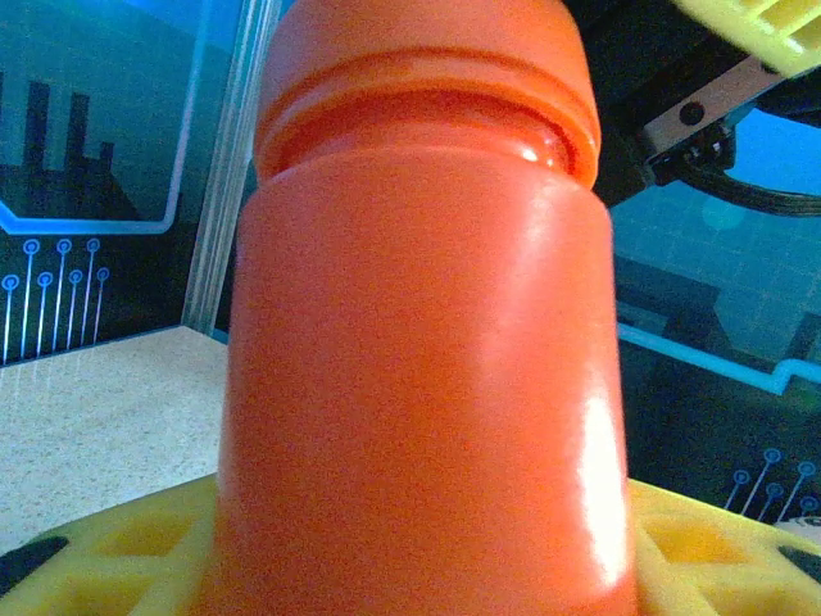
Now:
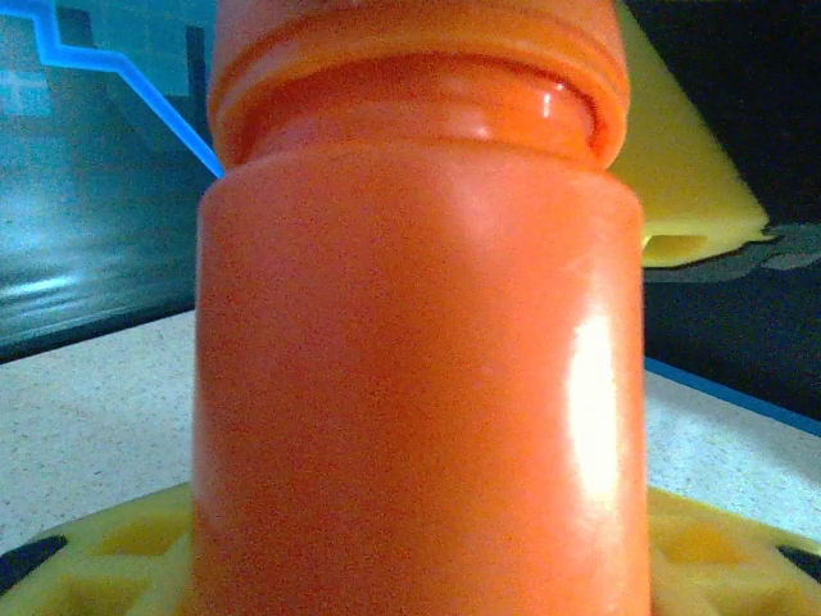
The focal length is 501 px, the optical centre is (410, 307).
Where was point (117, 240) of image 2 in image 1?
out of view
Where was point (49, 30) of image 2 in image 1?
out of view
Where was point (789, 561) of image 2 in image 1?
on the gripper
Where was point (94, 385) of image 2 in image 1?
out of view
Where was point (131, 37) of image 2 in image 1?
out of view
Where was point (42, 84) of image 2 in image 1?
out of view
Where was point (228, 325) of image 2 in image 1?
moved
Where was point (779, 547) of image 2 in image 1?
on the gripper
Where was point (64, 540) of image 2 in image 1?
on the gripper
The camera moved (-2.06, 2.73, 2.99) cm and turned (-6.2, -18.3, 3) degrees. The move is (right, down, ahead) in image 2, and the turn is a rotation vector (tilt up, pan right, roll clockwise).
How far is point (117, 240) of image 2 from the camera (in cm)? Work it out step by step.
In image 1: out of view, so can't triangulate
Depth ≈ 50.7 cm
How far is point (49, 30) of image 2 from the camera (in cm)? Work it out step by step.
In image 1: out of view, so can't triangulate
Depth ≈ 40.9 cm
